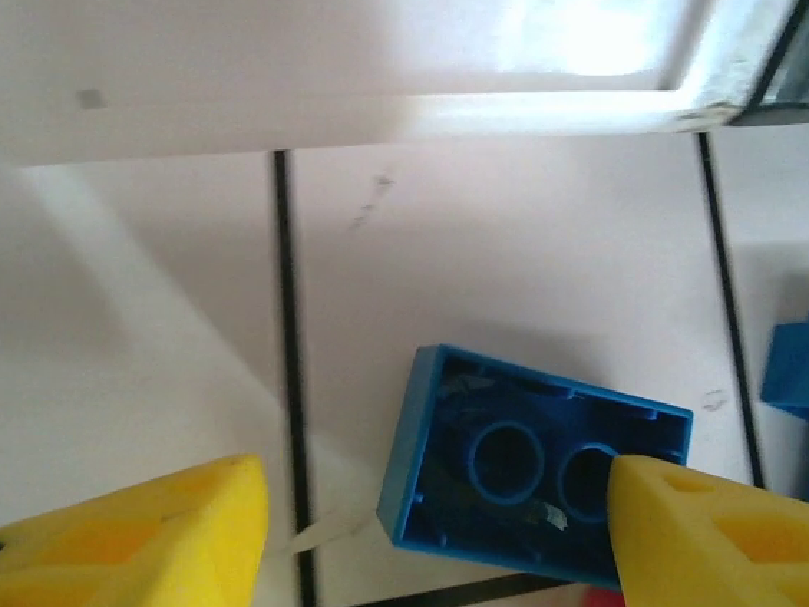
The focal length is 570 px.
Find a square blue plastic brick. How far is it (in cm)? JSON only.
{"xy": [504, 449], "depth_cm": 10.1}
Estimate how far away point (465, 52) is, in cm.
8.5
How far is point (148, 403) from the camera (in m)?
0.101
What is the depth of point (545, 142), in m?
0.127
